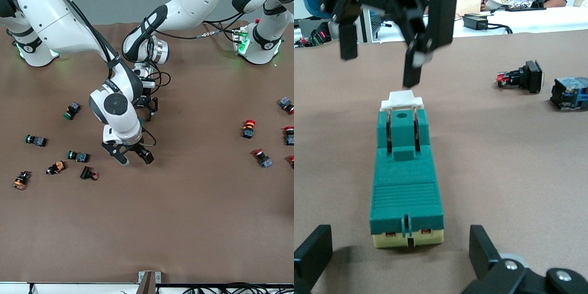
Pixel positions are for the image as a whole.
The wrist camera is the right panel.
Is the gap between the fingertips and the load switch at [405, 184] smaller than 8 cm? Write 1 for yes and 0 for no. 1
